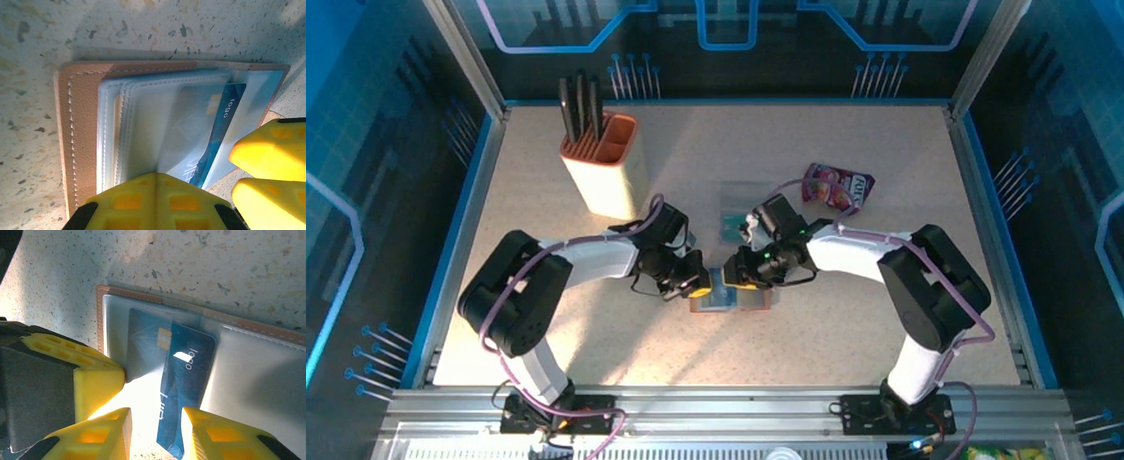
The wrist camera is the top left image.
my fingertips and the card holder located at (81, 144): how far apart? [cm] Answer: Approximately 4.3 cm
